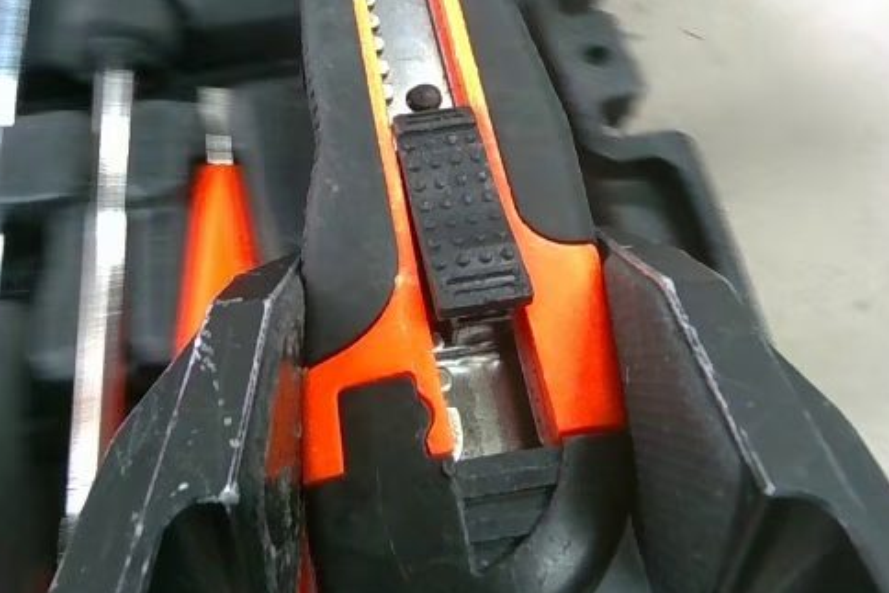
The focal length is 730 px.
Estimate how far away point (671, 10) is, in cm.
16.7
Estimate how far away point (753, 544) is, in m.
0.06
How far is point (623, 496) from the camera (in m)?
0.07
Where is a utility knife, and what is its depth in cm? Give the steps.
Position in the image: (439, 213)
Endpoints: (307, 231), (594, 226)
Apparent size = sqrt((594 - 307)^2 + (231 - 226)^2) = 287 px
Physical size: about 3.5 cm
Depth = focal length * physical size / apparent size = 730 * 3.5 / 287 = 8.9 cm
